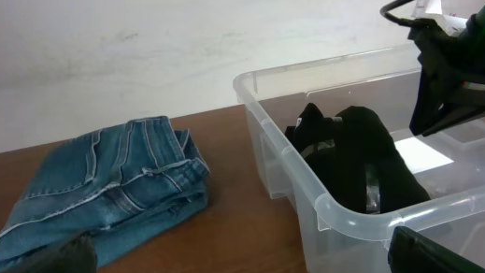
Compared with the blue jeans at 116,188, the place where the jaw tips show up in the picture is lower.
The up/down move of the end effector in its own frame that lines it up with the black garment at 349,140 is 7.9 centimeters down.
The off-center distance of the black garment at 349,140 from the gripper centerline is 11.5 centimeters to the right.
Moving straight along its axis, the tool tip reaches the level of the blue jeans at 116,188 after 18.5 centimeters.
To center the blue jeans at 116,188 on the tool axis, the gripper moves 13.2 centimeters to the left and 11.2 centimeters down.
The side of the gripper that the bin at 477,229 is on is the right.
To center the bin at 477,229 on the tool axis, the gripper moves 14.9 centimeters to the right and 6.5 centimeters down.
